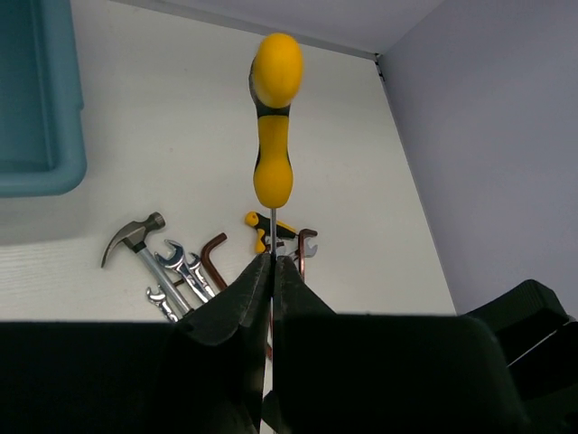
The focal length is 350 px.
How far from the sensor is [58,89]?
0.309 meters

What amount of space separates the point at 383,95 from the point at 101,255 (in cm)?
62.5

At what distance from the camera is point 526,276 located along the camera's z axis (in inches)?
24.07

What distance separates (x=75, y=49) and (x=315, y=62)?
1.426 feet

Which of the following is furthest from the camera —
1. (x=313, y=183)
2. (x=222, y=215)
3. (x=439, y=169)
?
(x=439, y=169)

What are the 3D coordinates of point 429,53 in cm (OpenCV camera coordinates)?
(29.2, -34.2, 71.0)

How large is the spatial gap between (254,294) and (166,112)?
0.423 metres

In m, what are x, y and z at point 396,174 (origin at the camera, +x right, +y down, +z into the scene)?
(0.217, -0.093, 0.688)

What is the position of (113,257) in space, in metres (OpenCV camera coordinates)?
(-0.186, 0.037, 0.379)

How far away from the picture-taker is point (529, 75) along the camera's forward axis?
1.884 feet

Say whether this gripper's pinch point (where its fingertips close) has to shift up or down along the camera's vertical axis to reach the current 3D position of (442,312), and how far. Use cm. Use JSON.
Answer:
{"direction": "down", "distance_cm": 14.8}

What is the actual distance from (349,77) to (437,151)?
0.235 metres

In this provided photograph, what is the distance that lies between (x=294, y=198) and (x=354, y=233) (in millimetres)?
122

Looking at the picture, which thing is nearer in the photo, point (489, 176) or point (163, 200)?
point (163, 200)

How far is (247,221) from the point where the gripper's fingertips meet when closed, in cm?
32.5

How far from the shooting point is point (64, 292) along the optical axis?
1.134ft

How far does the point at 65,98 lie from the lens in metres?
0.310

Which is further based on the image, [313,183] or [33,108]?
[313,183]

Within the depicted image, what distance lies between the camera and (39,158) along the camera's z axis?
35.2 cm

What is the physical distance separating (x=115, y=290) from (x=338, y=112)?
0.477 meters

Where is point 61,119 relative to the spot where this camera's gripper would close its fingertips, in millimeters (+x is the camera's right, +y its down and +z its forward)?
(-189, -106, 154)

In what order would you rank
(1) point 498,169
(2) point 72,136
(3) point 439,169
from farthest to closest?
(3) point 439,169 → (1) point 498,169 → (2) point 72,136

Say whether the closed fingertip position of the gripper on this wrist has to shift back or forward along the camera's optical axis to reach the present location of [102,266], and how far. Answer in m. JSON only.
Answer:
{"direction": "forward", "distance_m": 0.218}

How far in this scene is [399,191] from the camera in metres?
0.676

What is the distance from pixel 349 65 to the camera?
71.0 cm

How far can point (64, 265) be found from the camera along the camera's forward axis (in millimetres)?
352

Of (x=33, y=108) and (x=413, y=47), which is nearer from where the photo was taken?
(x=33, y=108)
